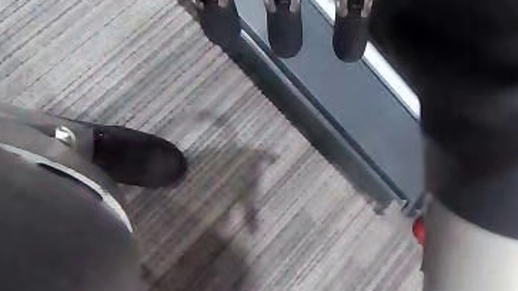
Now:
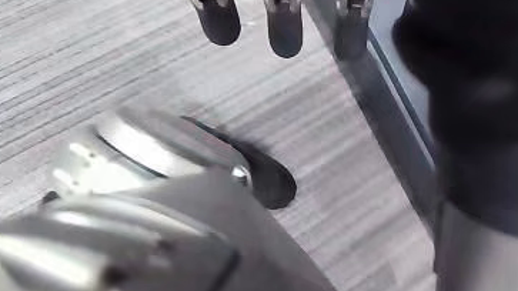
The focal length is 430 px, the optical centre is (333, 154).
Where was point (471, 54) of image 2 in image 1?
on the gripper
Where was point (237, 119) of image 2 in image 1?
[98, 101]
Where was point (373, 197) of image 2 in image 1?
[269, 148]
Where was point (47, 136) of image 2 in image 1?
out of view
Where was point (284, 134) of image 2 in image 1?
[156, 106]
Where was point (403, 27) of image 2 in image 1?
on the gripper
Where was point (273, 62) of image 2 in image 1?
[122, 32]
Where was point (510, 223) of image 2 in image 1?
on the gripper
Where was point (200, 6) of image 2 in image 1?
on the gripper
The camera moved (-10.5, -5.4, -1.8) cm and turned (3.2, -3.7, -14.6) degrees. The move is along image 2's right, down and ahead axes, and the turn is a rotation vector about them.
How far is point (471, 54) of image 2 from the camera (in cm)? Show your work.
In image 1: it moves with the camera, so can't triangulate
Depth by eye ≈ 6.5 cm
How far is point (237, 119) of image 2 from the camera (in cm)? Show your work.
In image 1: (98, 101)
Lens distortion: small
With the camera's turn undone = (98, 101) rotated by (-3.2, 3.7, 14.6) degrees = (151, 75)
Disparity in x = 151 − 237 = -86 px
Pixels from centre = 151 − 333 = -182 px
Depth = (focal length × move right − pixels from centre × move ahead) ÷ disparity = (430 × (-10.5) − (-182) × (-1.8)) ÷ (-86) = (-4515 − 327.6) ÷ (-86) = -4842.6 ÷ (-86) = 56.3 cm
